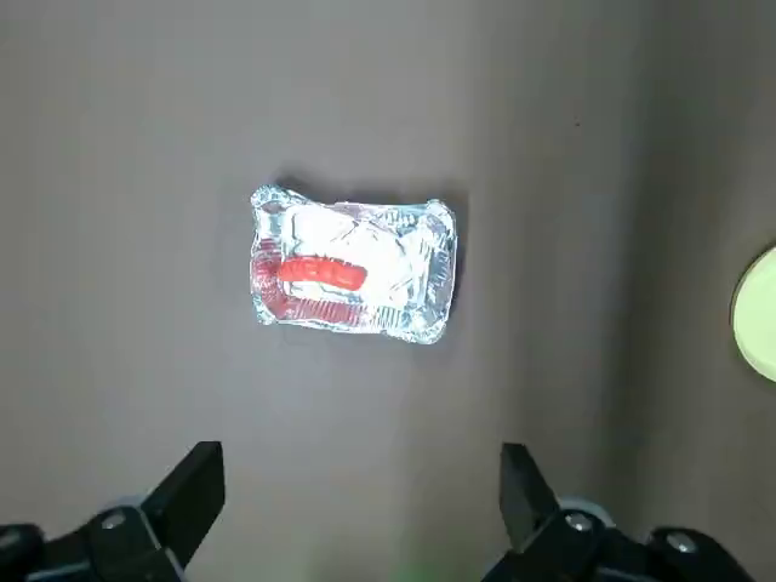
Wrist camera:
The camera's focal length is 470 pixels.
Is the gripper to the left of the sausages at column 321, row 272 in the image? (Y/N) N
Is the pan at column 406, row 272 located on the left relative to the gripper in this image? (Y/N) N
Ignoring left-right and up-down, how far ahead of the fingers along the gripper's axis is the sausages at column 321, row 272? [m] 0.395 meters
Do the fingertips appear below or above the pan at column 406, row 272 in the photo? below
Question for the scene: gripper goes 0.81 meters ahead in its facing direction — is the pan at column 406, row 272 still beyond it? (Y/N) N
